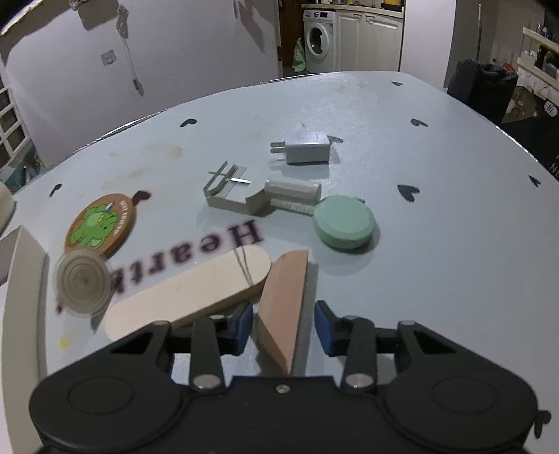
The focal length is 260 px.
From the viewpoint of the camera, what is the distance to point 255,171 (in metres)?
0.246

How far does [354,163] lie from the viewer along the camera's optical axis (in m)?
0.261

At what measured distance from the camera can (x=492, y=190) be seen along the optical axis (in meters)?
0.231

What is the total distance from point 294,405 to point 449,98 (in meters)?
0.600

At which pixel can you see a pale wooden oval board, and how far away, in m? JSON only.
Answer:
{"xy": [188, 290], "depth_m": 0.168}

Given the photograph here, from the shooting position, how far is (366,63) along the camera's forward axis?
5.617ft

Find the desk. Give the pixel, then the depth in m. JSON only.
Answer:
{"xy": [436, 244], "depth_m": 0.193}

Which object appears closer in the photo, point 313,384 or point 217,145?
point 313,384

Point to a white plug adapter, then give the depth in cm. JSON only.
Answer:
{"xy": [307, 148], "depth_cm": 25.1}

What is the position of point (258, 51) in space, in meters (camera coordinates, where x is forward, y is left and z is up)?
(0.838, 0.110, 0.777)

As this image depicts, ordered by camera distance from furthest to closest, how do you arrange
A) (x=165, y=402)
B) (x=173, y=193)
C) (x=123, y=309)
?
(x=173, y=193) → (x=123, y=309) → (x=165, y=402)

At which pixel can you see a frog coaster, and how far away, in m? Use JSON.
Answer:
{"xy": [99, 223], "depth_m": 0.223}

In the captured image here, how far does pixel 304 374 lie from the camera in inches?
5.66

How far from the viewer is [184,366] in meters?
0.147

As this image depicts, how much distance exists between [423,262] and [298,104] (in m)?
0.303

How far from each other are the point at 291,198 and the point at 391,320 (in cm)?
12.4

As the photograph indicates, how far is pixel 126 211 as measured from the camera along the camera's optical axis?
231 mm

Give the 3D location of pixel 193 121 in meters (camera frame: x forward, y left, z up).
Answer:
(0.353, 0.142, 0.188)

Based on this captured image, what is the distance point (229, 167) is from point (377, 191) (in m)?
0.143

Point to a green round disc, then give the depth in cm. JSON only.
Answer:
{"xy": [344, 221], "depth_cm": 19.3}

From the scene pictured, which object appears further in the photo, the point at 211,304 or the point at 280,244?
the point at 280,244

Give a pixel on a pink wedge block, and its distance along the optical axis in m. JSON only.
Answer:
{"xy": [283, 307], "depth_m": 0.155}

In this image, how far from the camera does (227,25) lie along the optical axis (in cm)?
70.8
